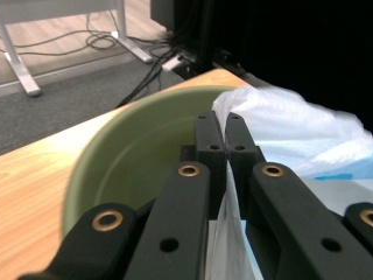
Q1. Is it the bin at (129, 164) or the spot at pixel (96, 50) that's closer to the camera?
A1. The bin at (129, 164) is closer to the camera.

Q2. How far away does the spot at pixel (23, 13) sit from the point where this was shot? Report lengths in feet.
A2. Close to 4.9ft.

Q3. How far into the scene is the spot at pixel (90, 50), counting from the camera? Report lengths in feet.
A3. Its depth is about 6.2ft.

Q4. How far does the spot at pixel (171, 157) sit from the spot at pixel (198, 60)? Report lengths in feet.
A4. They're about 5.0ft apart.

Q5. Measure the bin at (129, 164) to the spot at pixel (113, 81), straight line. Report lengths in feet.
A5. It's about 5.0ft.

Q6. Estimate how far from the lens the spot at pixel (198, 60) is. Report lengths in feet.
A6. 5.5ft or so.

